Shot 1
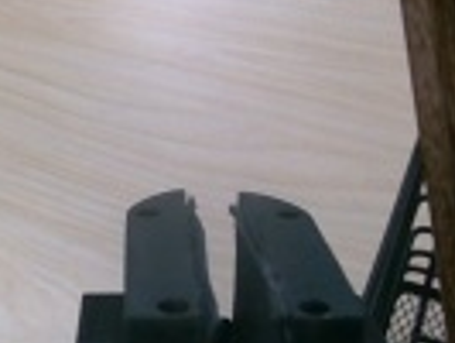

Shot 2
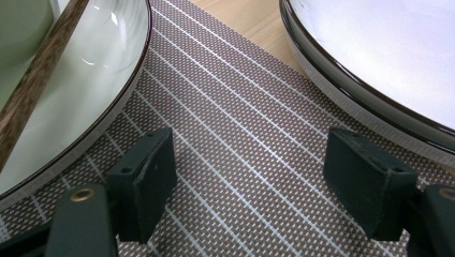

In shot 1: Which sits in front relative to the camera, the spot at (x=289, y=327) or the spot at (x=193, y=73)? spot at (x=289, y=327)
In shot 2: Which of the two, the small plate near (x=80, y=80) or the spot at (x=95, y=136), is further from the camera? small plate near (x=80, y=80)
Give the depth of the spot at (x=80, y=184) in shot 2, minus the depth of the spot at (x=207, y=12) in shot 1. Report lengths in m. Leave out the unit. -0.331
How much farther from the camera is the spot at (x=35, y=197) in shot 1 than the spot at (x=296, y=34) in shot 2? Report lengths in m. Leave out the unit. 0.244
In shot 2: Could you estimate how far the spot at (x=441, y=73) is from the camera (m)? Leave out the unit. 0.130
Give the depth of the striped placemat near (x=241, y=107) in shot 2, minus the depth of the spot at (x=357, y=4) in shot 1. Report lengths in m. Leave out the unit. -0.300
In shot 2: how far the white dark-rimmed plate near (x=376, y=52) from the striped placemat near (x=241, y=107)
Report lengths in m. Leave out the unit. 0.087
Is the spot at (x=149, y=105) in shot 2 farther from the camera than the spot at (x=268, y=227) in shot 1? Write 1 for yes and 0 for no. 1
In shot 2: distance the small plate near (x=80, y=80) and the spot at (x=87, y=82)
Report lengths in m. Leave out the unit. 0.005
